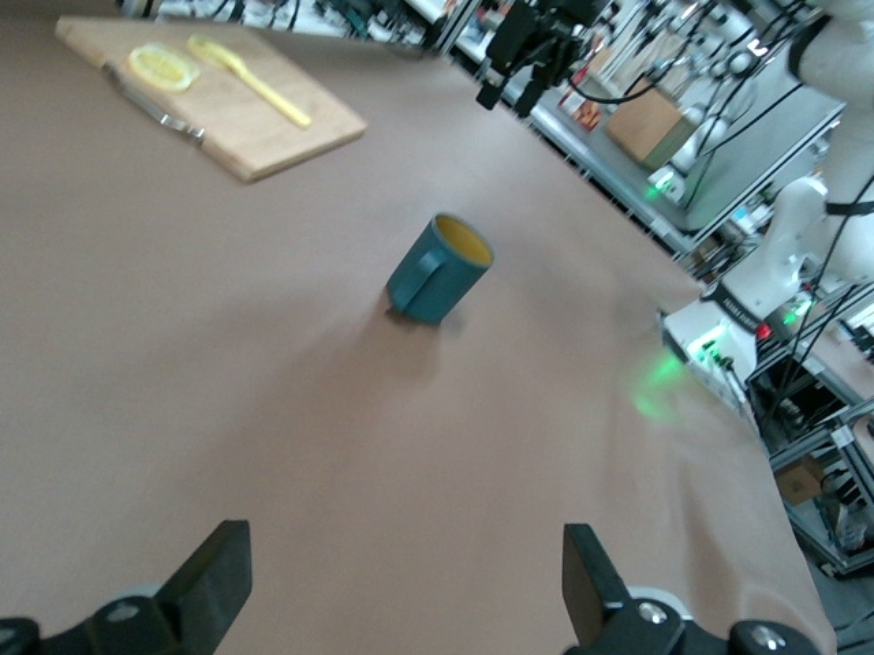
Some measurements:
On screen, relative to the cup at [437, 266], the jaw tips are lower.
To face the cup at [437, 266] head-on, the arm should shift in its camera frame up.
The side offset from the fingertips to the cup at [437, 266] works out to 6 millimetres right.
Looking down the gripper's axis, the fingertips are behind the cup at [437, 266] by 366 millimetres.
